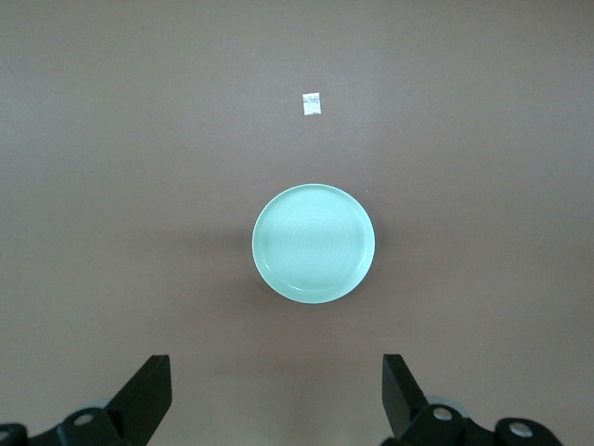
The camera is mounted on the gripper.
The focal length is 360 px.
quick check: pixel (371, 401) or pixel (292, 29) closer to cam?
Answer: Pretty sure it's pixel (292, 29).
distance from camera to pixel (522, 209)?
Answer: About 54.6 centimetres from the camera.
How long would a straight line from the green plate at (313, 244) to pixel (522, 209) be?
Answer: It comes to 32.5 centimetres.
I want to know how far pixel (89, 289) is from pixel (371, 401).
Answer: ~50.0 centimetres
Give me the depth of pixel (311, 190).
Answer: Roughly 53.8 centimetres.
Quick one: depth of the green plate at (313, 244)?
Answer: I'd say 55.5 centimetres.
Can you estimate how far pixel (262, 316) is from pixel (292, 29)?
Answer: Approximately 43.0 centimetres.
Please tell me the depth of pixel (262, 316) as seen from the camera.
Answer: I'd say 57.9 centimetres.
